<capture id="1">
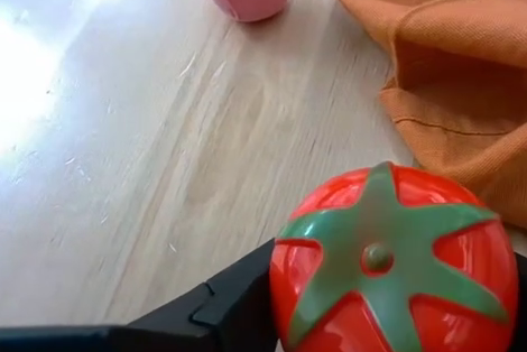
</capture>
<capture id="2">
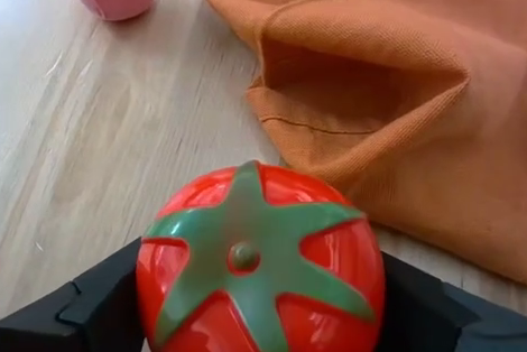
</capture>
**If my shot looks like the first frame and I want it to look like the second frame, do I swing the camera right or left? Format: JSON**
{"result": "right"}

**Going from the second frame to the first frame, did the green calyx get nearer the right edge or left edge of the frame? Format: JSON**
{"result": "right edge"}

